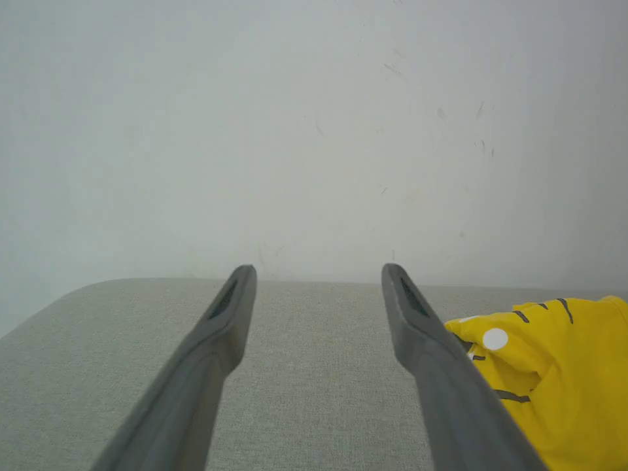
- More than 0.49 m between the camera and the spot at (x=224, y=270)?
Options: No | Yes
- Yes
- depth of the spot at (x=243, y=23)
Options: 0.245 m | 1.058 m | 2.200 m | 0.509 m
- 0.509 m
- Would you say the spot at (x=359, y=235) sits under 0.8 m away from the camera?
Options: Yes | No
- Yes
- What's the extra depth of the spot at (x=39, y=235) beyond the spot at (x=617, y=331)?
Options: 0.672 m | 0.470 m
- 0.470 m
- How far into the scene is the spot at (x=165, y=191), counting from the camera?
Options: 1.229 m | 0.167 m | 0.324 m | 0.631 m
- 0.631 m
